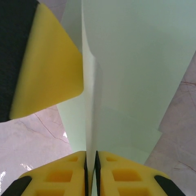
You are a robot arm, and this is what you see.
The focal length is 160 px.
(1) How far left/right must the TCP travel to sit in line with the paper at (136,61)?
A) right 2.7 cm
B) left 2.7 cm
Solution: A
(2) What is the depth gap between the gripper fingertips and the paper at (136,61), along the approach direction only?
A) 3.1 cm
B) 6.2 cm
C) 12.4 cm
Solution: A
